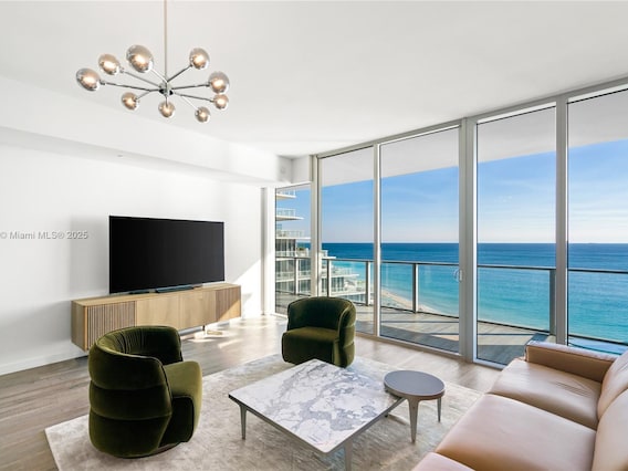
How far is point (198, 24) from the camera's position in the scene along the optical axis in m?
2.14

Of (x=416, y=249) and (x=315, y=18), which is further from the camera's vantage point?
(x=416, y=249)

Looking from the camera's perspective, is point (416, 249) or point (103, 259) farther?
point (416, 249)

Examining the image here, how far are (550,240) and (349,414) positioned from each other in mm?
2838

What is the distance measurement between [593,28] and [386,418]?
3.09m

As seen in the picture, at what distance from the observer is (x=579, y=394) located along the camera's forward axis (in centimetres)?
210

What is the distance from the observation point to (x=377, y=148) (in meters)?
4.69

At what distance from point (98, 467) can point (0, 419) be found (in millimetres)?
1238

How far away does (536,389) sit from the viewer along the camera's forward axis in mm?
2094

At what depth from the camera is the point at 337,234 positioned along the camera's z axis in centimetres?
532

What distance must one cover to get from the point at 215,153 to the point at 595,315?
4.81 metres

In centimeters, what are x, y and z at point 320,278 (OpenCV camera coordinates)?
(9, 70, 543)

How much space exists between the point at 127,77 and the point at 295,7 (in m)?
1.69

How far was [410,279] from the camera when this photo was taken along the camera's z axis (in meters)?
4.96

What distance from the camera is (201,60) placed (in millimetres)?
1753

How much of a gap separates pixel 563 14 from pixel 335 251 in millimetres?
3869

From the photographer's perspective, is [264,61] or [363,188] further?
[363,188]

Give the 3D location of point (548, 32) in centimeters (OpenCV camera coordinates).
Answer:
(159, -138, 231)

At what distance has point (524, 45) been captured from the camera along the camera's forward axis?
8.09ft

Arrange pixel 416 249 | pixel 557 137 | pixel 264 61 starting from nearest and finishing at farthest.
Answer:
pixel 264 61 < pixel 557 137 < pixel 416 249

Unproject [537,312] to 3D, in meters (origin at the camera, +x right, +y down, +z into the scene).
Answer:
(2.63, 0.91, 4.01)

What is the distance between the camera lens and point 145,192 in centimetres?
434

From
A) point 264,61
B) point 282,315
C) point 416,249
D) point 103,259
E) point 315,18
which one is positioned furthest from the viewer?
point 282,315
